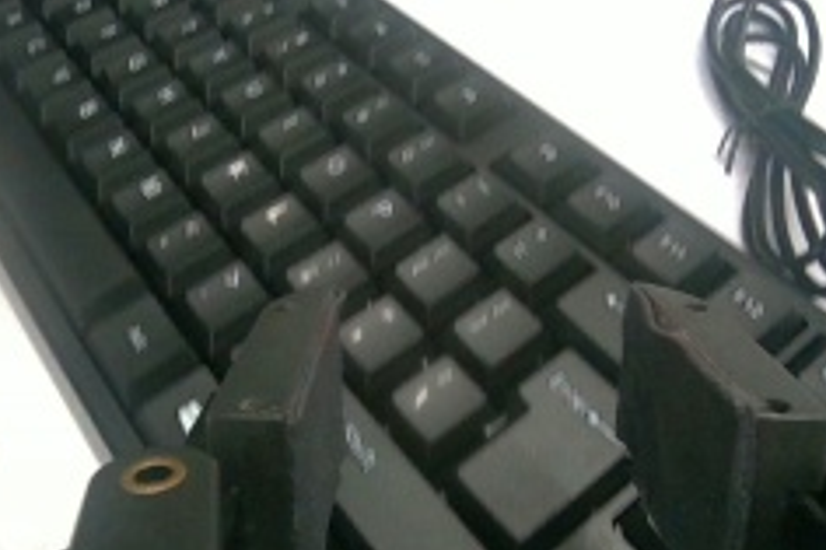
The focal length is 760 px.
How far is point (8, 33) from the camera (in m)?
0.22
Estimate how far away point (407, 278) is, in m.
0.16
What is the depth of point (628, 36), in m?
0.24
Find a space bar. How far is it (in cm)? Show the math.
Pixel: (75, 250)
Endpoints: (1, 204), (59, 165)
Size in the image = √((59 - 1)² + (204 - 165)²) = 70 px
Actual size ≈ 1.7 cm
Depth = focal length · actual size / size in the image = 760 · 1.7 / 70 = 18.5 cm
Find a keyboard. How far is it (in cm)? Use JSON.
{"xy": [222, 141], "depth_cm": 18.8}
